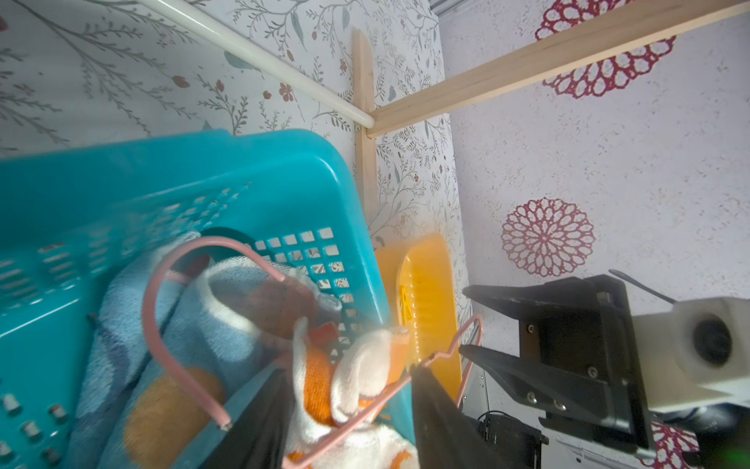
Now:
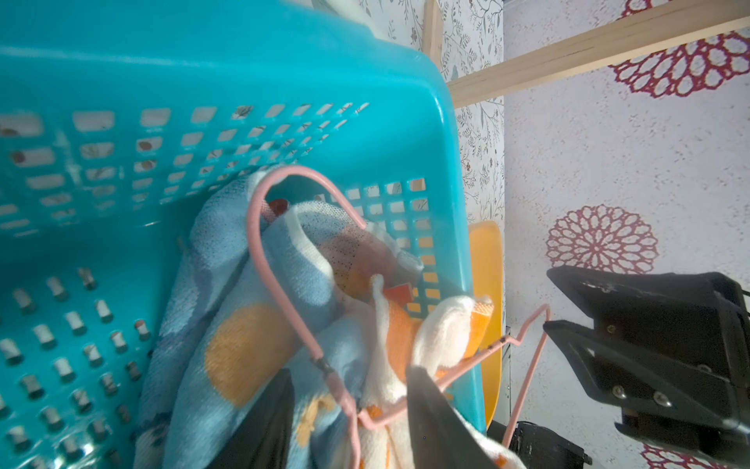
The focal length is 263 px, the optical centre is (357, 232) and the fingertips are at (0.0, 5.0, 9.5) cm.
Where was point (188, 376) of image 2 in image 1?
[106, 455]
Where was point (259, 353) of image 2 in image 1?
[181, 418]
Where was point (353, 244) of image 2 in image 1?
[280, 289]
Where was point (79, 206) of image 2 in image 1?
out of view
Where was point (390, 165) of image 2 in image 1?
[299, 218]
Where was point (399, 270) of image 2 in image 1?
[321, 311]
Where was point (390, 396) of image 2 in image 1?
[310, 439]
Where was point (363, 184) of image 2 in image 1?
[281, 234]
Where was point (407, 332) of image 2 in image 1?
[325, 374]
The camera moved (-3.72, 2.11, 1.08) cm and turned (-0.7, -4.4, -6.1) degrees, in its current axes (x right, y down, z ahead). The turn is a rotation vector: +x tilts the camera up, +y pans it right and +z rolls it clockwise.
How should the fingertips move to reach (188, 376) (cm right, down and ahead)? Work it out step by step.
Same point in image 1: (106, 455)
Lens distortion: small
Without the rotation = (106, 455) rotated by (0.7, 4.4, 6.1) degrees = (124, 410)
Shift in x = 124 - 188 = -64 px
Pixels from centre = 124 - 357 = -233 px
Depth = (focal length · move right - pixels from centre · move ahead) / shift = (263 · (-3.72) - (-233) · 1.08) / (-64) = (-978.36 - (-251.64)) / (-64) = -726.72 / (-64) = 11.4 cm
Right of the camera ≈ -7.3 cm
Down from the camera ≈ 5.9 cm
From the fingertips = (right, down, depth) - fingertips = (-7.3, 5.9, 11.4) - (0.0, 5.0, 9.5) = (-7.3, 0.9, 1.9) cm
If I closed now, would that point be between the fingertips? no
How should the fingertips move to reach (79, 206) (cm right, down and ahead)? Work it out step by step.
Same point in image 1: out of view, so can't triangulate
Estimated depth ≈ 9.0 cm
Right of the camera = (x - centre x) · depth / focal length = (79 - 357) · 9.0 / 263 = -9.5 cm
Down from the camera = (y - centre y) · depth / focal length = (206 - 232) · 9.0 / 263 = -0.9 cm
From the fingertips = (right, down, depth) - fingertips = (-9.5, -0.9, 9.0) - (0.0, 5.0, 9.5) = (-9.5, -5.9, -0.5) cm
If I closed now, would that point be between the fingertips? no
